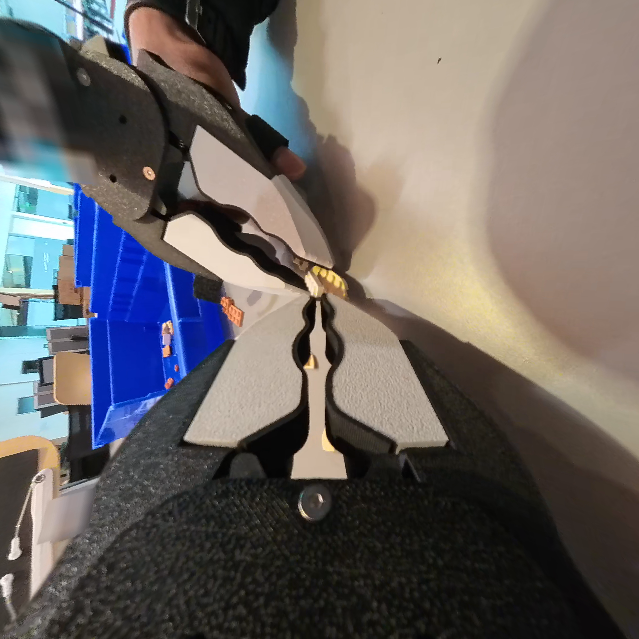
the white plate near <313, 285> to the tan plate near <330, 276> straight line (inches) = 0.6
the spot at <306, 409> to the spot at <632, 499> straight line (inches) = 4.0
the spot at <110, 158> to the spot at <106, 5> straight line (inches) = 217.2
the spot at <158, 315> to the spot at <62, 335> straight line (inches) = 107.9
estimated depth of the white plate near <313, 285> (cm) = 14.7
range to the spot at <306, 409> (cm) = 7.4
